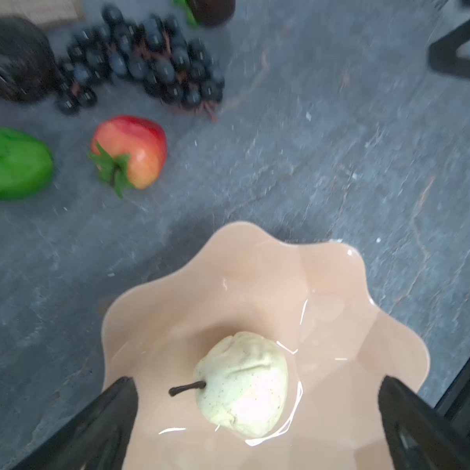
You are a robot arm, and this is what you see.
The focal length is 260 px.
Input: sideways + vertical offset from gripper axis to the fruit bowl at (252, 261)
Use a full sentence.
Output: To center the fruit bowl at (252, 261) on the tool axis, the gripper moves 3 mm to the left and 27 mm down.
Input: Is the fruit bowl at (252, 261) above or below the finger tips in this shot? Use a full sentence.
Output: The fruit bowl at (252, 261) appears above the finger tips in the shot.
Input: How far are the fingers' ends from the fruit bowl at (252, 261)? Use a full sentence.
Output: Right now, the fruit bowl at (252, 261) is 131 mm from the gripper tips.
